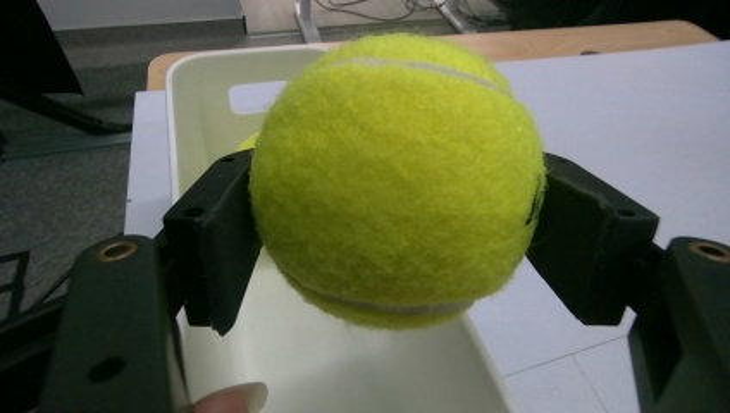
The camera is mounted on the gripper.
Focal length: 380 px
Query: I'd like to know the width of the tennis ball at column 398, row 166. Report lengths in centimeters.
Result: 6.6 cm
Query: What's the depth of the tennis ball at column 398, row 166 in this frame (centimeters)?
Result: 7.3 cm
